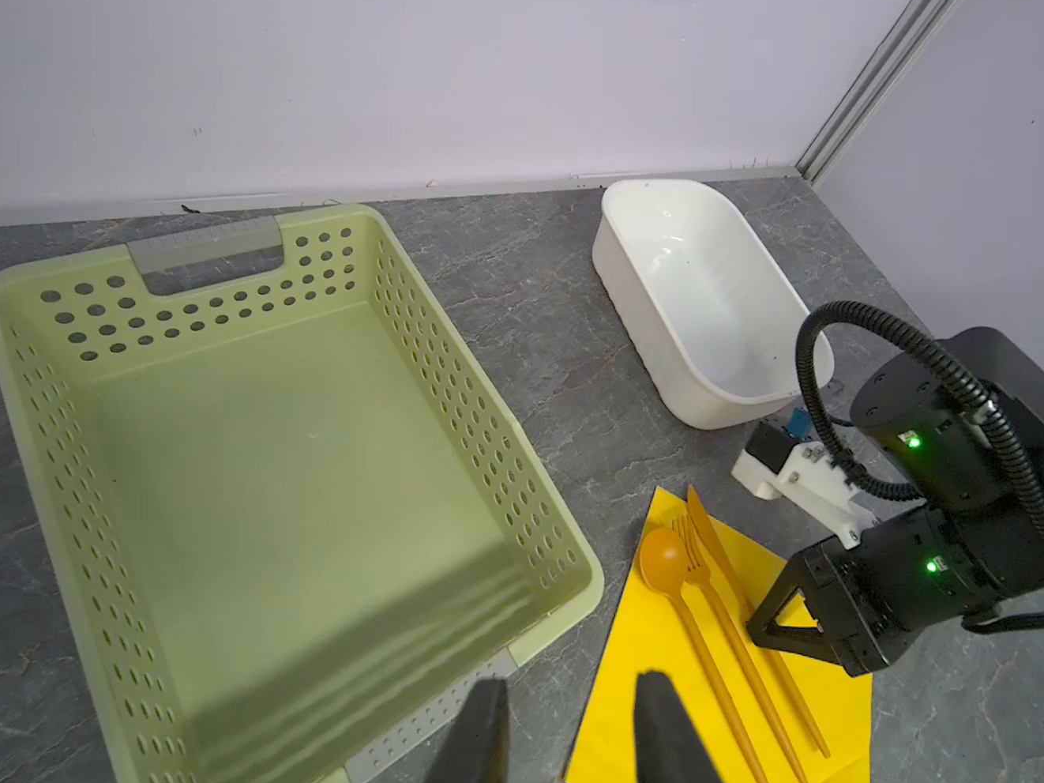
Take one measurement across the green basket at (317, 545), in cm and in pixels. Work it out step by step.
True span: about 29.3 cm
Edges: (224, 226), (386, 767)
Apparent span = sqrt((386 - 224)^2 + (767 - 226)^2) = 565 px
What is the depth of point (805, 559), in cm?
31.4
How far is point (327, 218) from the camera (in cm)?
35.5
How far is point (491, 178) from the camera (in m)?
0.583
